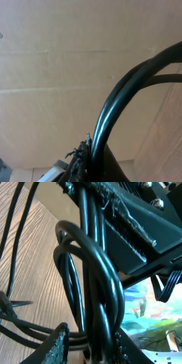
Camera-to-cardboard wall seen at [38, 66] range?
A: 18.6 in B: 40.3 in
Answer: A
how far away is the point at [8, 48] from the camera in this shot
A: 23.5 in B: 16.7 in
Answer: B
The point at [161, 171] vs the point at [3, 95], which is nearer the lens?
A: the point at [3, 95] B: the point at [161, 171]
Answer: A
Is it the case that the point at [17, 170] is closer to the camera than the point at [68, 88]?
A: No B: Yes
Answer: A
